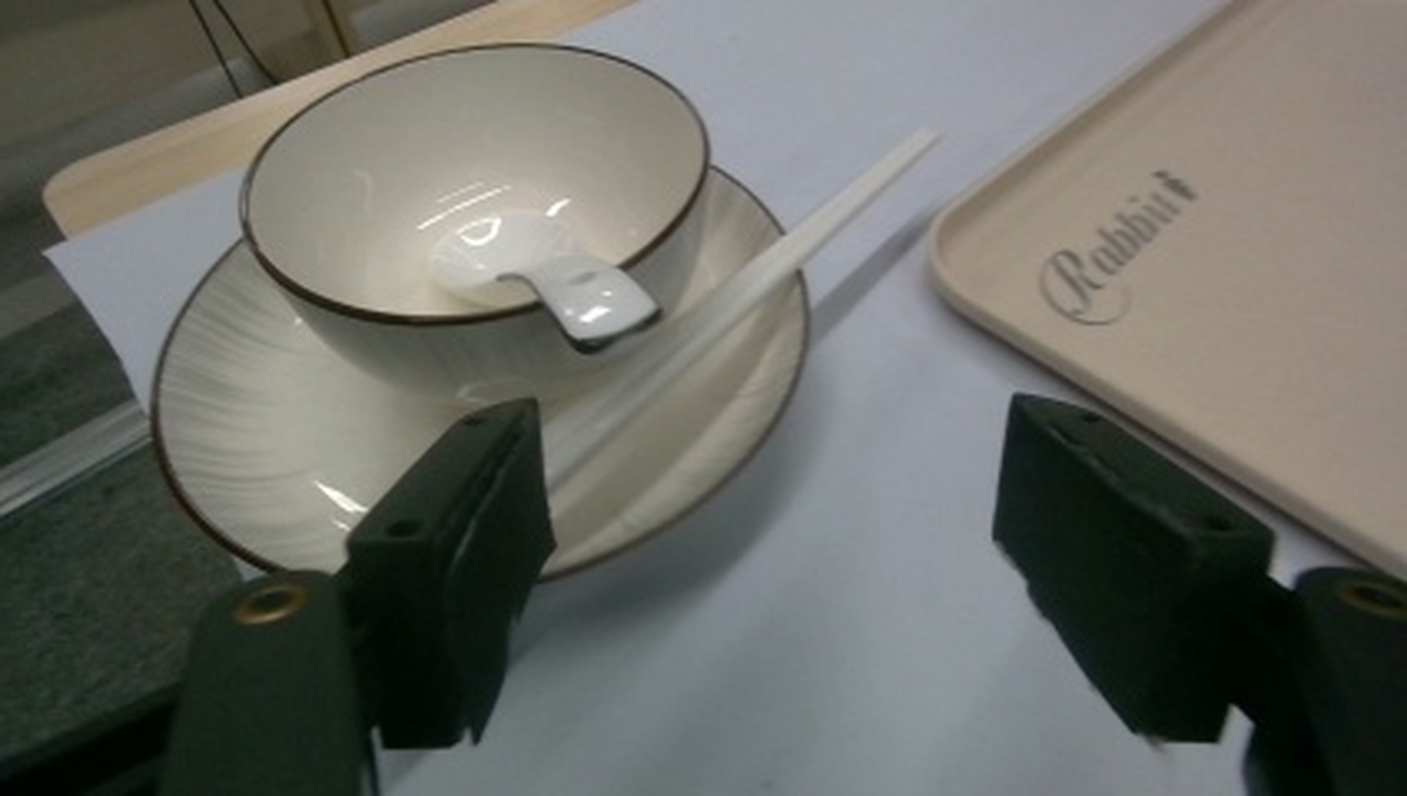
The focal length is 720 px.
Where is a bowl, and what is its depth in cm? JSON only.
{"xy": [489, 160], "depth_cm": 22.3}
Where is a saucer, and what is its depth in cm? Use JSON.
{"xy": [290, 439], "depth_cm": 20.6}
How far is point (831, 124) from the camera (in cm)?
31.5
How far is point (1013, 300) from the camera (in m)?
0.247
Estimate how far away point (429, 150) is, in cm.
21.6
